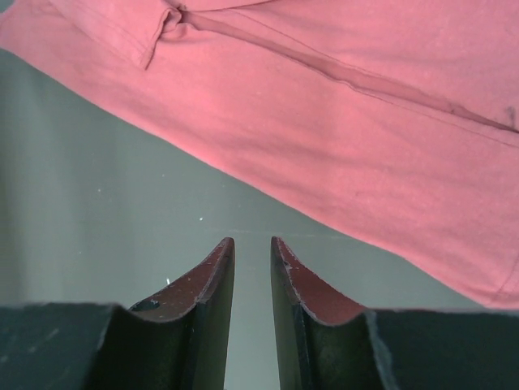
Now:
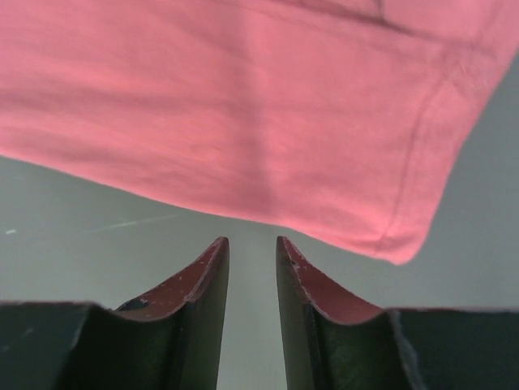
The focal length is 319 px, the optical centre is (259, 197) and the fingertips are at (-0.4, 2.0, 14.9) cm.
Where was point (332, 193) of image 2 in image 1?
[457, 244]
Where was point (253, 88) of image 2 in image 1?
[409, 160]
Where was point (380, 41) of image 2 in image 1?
[511, 141]
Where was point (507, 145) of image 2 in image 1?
out of view
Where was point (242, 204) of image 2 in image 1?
[385, 238]
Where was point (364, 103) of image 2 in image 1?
[493, 182]
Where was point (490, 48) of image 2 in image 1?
out of view
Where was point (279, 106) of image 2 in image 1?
[425, 175]
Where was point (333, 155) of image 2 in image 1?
[463, 216]
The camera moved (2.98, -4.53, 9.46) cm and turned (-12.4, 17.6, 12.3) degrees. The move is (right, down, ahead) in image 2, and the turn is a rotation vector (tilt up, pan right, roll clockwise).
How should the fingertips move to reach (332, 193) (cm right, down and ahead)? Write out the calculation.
Match in image 1: (457, 244)
Lens distortion: small
With the camera's turn undone = (457, 244) rotated by (12.4, -17.6, -12.3) degrees = (338, 145)
Parallax in y = 145 − 193 = -48 px
Pixels from centre = 145 − 197 = -52 px
Depth = (focal length × move down − pixels from centre × move ahead) ÷ parallax = (319 × (-4.53) − (-52) × 9.46) ÷ (-48) = (-1445.07 − (-491.92)) ÷ (-48) = -953.15 ÷ (-48) = 19.9 cm
Right of the camera = (x − centre x) × depth ÷ focal length = (332 − 259) × 19.9 ÷ 319 = 4.6 cm
Down from the camera = (y − centre y) × depth ÷ focal length = (193 − 197) × 19.9 ÷ 319 = -0.2 cm
Offset = (right, down, depth) − fingertips = (4.6, -0.2, 19.9) − (-0.4, 2.0, 14.9) = (5.0, -2.2, 5.0) cm
Between the fingers? no
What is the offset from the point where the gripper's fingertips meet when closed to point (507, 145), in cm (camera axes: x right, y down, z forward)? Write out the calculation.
Match in image 1: out of view, so can't triangulate
Depth by eye ≈ 18.4 cm
Right of the camera ≈ 14.5 cm
Down from the camera ≈ -3.1 cm
Offset = (right, down, depth) − fingertips = (14.5, -3.1, 18.4) − (-0.4, 2.0, 14.9) = (14.9, -5.1, 3.5) cm
Between the fingers? no
